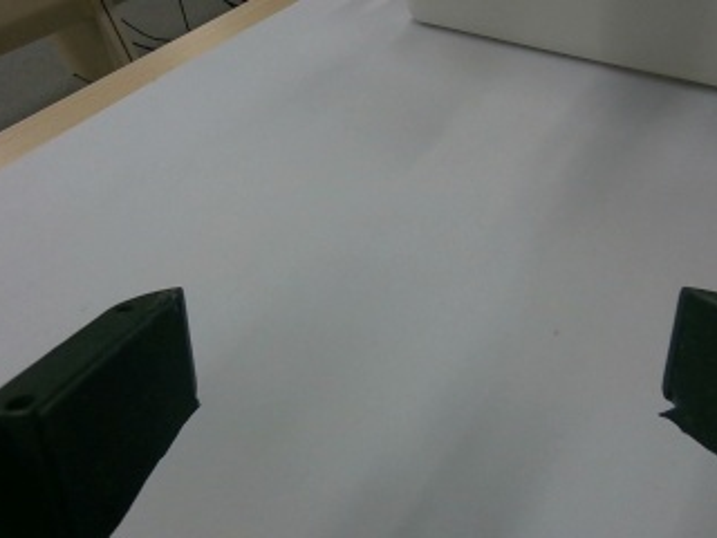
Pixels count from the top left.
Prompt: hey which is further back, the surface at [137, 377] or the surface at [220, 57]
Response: the surface at [220, 57]

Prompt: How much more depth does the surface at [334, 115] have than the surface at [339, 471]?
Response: about 6.1 inches

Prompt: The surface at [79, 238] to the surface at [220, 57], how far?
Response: about 8.2 inches

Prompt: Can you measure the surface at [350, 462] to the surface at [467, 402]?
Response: about 2.0 inches

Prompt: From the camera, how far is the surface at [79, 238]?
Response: about 11.2 inches

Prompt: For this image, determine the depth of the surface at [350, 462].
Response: about 7.1 inches

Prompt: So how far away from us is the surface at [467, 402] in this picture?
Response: about 7.5 inches

